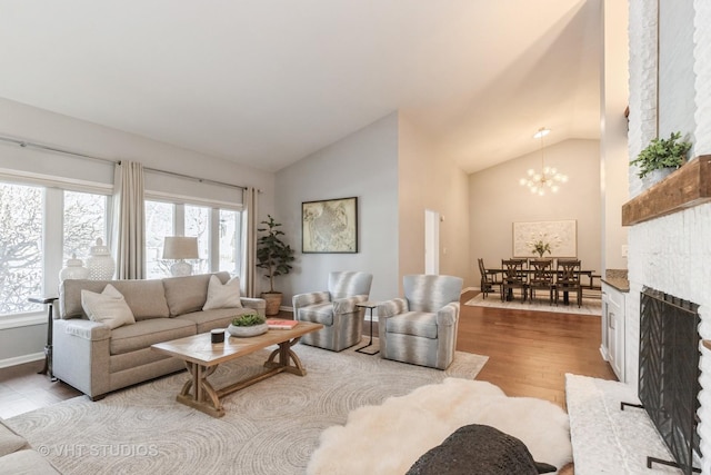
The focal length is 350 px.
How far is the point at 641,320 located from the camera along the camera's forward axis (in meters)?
2.09

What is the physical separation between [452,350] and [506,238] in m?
7.02

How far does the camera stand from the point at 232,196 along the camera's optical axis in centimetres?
589

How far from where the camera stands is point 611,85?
376 cm

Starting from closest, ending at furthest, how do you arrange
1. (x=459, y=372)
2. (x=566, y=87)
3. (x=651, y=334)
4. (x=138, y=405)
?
(x=651, y=334), (x=138, y=405), (x=459, y=372), (x=566, y=87)

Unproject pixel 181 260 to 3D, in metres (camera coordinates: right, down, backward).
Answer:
(-2.39, 0.32, -4.75)

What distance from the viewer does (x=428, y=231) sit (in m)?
7.52

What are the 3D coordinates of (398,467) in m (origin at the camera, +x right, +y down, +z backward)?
(0.22, 1.20, -1.81)

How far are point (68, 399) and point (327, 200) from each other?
4.24 meters

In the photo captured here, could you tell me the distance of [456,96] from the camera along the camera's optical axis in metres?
5.26

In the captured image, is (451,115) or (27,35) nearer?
(27,35)

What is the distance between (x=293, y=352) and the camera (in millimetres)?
3656

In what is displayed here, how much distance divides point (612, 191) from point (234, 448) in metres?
4.25

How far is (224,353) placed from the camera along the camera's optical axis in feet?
8.23

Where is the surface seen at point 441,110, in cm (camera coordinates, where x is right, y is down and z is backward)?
(142, -208, -568)

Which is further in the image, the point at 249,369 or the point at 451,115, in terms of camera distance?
the point at 451,115

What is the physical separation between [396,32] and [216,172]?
11.5ft

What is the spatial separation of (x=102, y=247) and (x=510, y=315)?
6.06 metres

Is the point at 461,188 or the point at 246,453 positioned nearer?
the point at 246,453

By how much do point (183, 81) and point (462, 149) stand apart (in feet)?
19.7

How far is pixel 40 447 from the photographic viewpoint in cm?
208

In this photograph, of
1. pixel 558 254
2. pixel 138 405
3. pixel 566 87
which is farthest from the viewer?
pixel 558 254

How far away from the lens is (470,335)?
468cm
